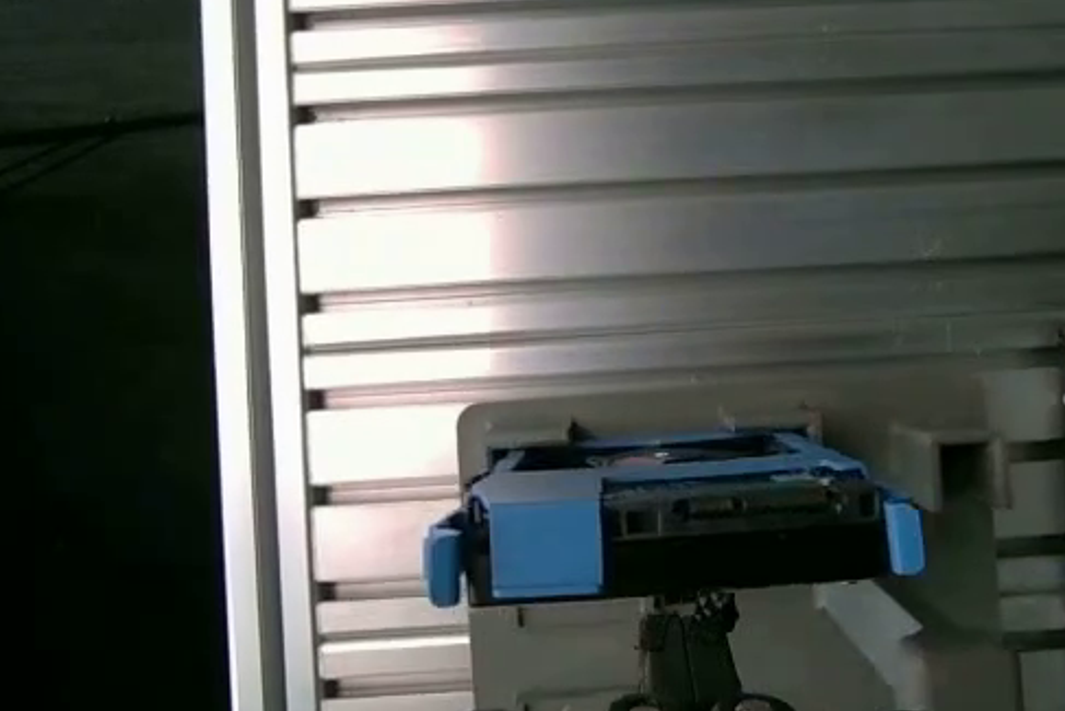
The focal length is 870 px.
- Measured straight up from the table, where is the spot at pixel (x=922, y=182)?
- The spot at pixel (x=922, y=182) is 0.0 cm above the table.
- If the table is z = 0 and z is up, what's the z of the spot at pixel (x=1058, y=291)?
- Measured up from the table, the spot at pixel (x=1058, y=291) is at 0.0 cm.
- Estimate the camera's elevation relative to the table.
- The lens's height over the table is 36.2 cm.
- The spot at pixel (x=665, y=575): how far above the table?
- The spot at pixel (x=665, y=575) is 15.6 cm above the table.
